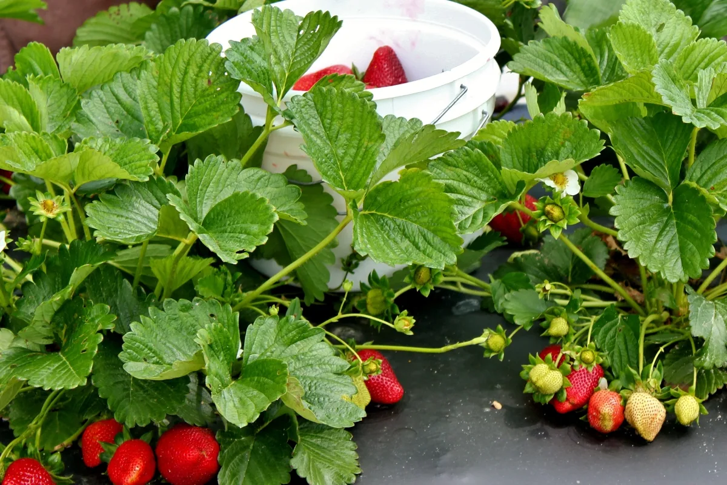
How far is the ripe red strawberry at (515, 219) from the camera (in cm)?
93.6
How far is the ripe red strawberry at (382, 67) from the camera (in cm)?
92.9
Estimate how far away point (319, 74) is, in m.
0.887
